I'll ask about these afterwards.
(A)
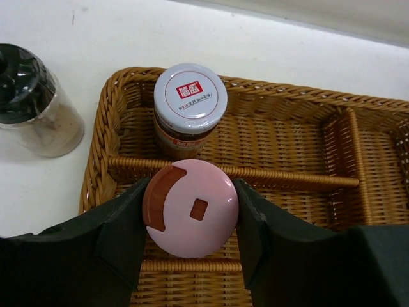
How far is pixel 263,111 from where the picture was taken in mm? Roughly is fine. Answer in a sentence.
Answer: The camera is 304 mm from pixel 263,111.
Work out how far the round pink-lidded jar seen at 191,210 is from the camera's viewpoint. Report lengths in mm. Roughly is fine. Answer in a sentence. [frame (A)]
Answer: It's 115 mm away.
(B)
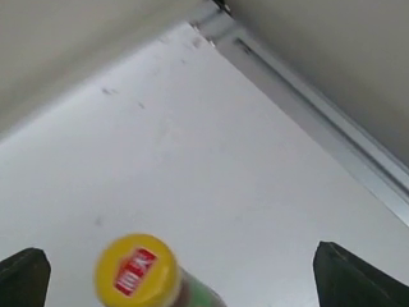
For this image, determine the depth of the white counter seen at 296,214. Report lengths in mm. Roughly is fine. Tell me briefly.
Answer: 397 mm.
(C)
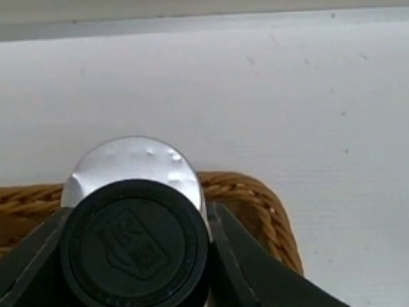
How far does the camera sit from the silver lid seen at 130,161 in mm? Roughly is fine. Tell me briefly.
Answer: Roughly 234 mm from the viewpoint.
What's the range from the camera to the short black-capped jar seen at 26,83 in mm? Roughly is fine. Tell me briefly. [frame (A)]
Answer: Roughly 179 mm from the viewpoint.
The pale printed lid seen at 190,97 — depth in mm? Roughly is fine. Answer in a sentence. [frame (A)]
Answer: Its depth is about 204 mm.
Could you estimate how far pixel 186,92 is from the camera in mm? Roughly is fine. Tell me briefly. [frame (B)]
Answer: Roughly 481 mm.
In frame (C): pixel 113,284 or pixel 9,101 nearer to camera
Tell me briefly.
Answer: Looks like pixel 113,284.
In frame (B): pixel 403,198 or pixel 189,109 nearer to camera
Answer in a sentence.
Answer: It's pixel 403,198.
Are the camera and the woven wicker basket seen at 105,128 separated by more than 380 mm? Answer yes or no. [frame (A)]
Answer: no
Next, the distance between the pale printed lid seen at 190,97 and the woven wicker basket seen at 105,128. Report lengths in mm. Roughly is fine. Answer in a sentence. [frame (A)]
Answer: They're about 85 mm apart.
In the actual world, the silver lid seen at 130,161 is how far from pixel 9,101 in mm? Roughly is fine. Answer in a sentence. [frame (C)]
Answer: The distance is about 240 mm.
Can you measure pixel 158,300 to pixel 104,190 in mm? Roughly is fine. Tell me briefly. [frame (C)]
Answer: Around 28 mm.
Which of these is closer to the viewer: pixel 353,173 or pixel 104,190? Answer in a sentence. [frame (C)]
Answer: Pixel 104,190 is closer to the camera.
